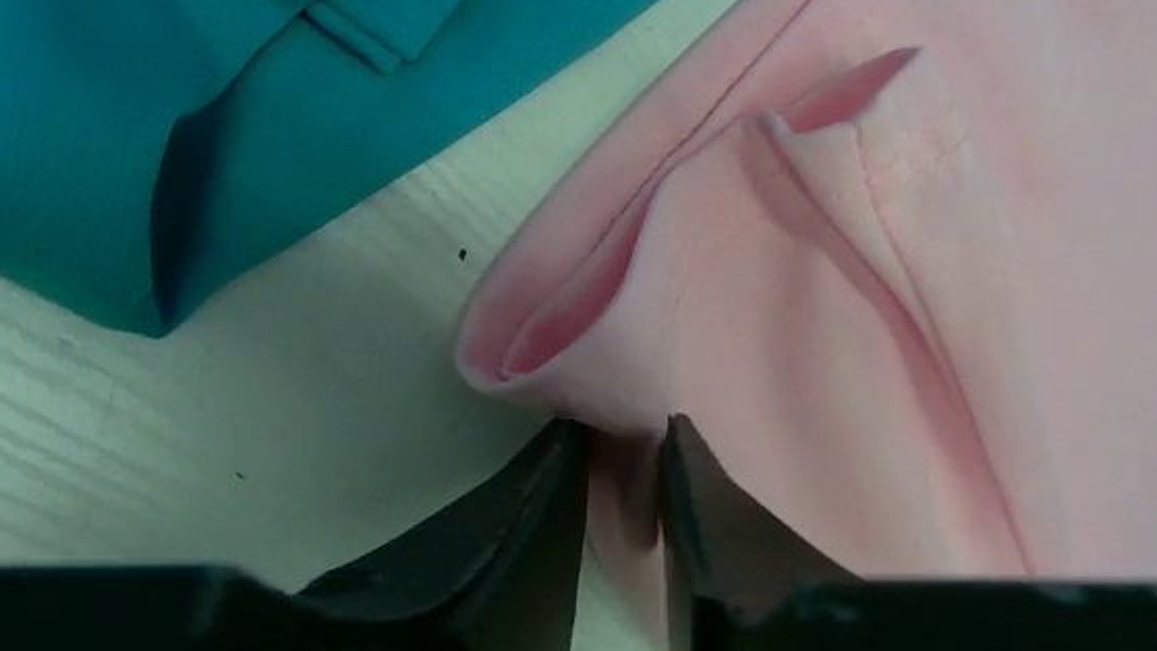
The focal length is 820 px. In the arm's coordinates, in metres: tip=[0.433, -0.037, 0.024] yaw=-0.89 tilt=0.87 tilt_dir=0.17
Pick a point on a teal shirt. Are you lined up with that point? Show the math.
Teal shirt: at (254, 17)
Going straight down, the gripper lands at: (625, 426)
Error right in the image ≈ -0.059 m
Error up in the image ≈ 0.064 m
Image right, in the arm's axes = (cos(yaw), sin(yaw)) = (cos(-0.89), sin(-0.89)) = (0.629, -0.777)
Image up, in the arm's axes = (-sin(yaw), cos(yaw)) = (0.777, 0.629)
Move = error right * image right + error up * image up = -0.059 * (0.629, -0.777) + 0.064 * (0.777, 0.629) = (0.013, 0.086) m
Goal = tip + move = (0.433, -0.037) + (0.013, 0.086) = (0.446, 0.049) m
Length of the move = sqrt(0.013^2 + 0.086^2) = 0.087 m
Lined up (within 0.02 m)? 0.087 >= 0.02, so no
